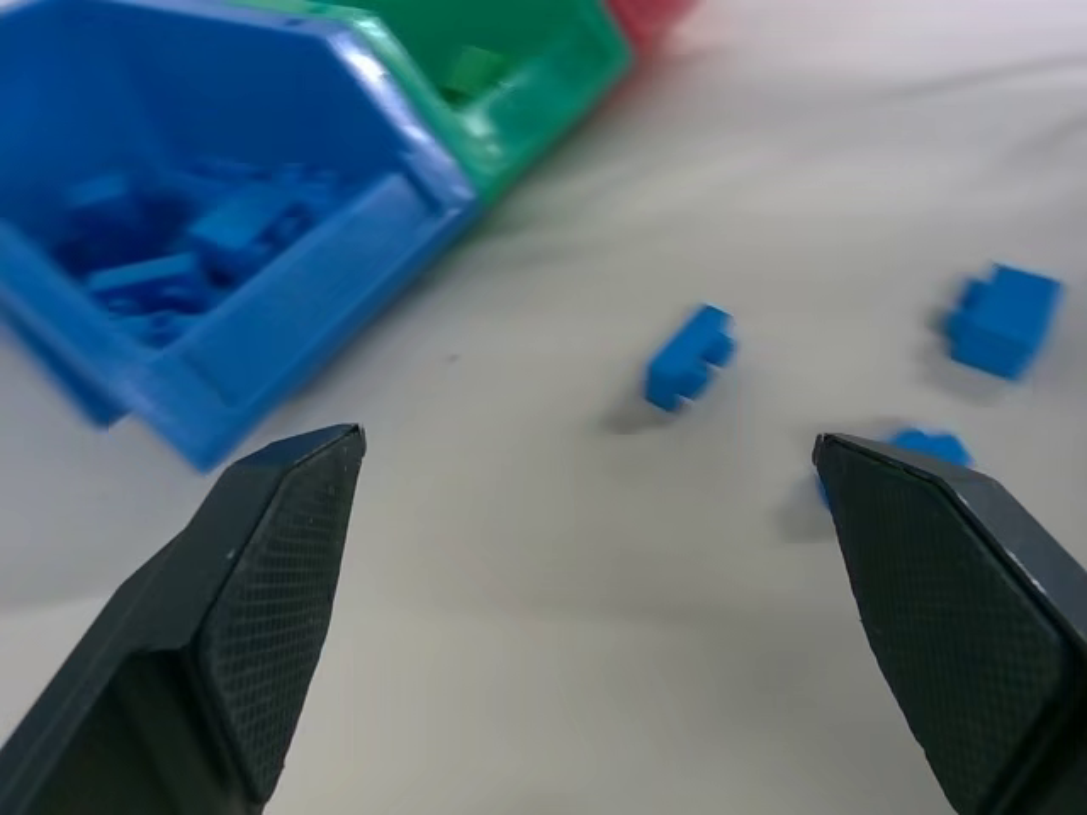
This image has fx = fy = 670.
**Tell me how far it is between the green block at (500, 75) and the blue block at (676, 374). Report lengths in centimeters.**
I'd say 14.5cm.

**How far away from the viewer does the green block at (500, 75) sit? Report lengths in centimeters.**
Around 25.4cm.

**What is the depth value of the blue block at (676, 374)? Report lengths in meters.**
0.188m, roughly.

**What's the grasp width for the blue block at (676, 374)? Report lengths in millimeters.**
Around 16mm, I'd say.

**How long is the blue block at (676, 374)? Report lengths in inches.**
It comes to about 1.3in.

